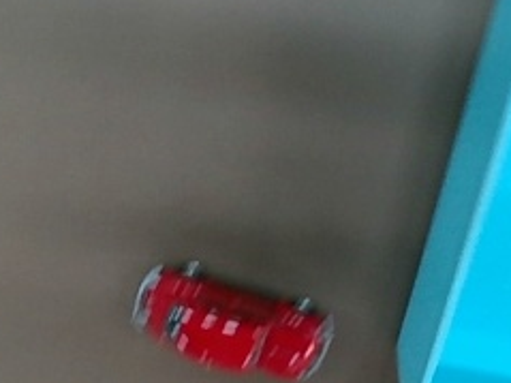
Check the length of the red beetle toy. Give it in millimeters.
116 millimetres or so.
How much distance separates the camera from the red beetle toy (millimeters)?
I'd say 457 millimetres.
